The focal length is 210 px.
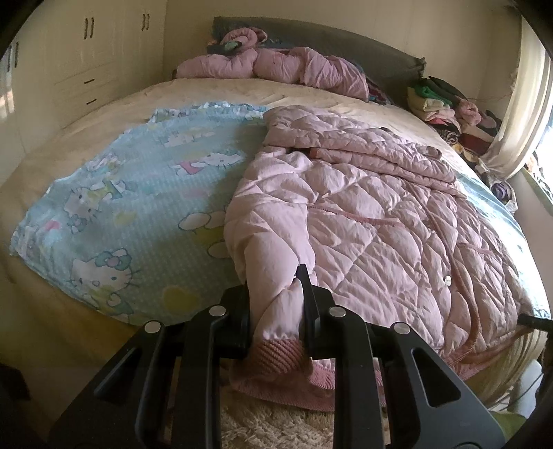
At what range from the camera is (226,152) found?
0.369 meters

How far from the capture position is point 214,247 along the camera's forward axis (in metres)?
0.214

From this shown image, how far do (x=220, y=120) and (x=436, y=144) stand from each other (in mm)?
1048

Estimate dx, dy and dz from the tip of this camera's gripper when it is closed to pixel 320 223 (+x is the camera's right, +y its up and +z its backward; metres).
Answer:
(0.046, 0.032, -0.083)

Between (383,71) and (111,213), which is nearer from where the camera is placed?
(111,213)

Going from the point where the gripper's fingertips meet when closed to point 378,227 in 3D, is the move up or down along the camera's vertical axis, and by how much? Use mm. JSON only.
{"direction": "up", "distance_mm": 26}

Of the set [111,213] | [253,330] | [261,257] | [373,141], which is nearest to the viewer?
[253,330]

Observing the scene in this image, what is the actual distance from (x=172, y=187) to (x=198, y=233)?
0.099 meters

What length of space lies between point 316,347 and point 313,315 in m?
0.014

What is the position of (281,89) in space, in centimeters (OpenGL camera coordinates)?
(2.6, 68.9, -97.1)

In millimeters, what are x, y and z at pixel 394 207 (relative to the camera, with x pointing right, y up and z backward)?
(166, 18, -266)

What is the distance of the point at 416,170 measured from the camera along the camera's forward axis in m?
0.348

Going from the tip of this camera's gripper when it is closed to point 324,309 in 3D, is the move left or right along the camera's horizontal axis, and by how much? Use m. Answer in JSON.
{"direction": "right", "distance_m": 0.019}

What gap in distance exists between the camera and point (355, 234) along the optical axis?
208 millimetres

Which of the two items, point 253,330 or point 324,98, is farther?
point 324,98

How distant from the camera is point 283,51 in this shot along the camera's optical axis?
1.187 m

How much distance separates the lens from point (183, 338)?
0.062m

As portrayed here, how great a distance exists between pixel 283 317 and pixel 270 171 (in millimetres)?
219

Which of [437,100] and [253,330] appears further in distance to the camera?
[437,100]

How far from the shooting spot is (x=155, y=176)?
289mm

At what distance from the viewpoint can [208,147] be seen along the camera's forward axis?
14.88 inches

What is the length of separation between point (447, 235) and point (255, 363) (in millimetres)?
316

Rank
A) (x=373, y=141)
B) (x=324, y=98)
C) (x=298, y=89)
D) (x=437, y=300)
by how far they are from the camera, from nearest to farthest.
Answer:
(x=437, y=300)
(x=373, y=141)
(x=324, y=98)
(x=298, y=89)

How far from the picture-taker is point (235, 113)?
20.20 inches

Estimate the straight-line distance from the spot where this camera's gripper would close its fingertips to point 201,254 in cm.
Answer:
10.7

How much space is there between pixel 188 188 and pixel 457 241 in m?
0.407

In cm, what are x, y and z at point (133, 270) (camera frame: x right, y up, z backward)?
(-14.4, -5.1, -17.7)
